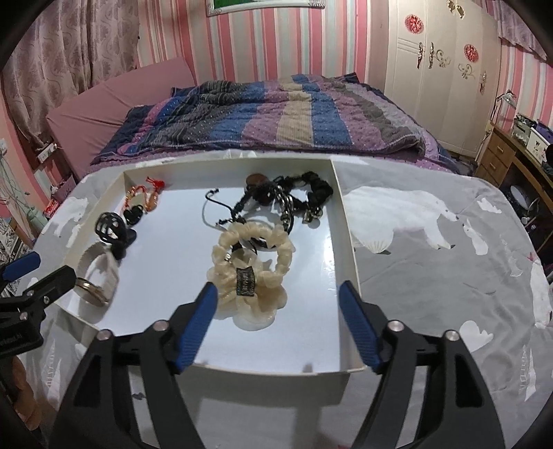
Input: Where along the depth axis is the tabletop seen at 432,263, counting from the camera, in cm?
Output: 18.7 cm
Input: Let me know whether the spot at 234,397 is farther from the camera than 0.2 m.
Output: No
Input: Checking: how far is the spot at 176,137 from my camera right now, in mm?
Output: 952 mm
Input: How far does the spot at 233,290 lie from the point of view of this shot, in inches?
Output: 6.4 in
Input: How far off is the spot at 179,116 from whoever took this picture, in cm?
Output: 121.4 cm
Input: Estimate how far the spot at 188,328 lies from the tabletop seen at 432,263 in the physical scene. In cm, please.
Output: 23.7 cm
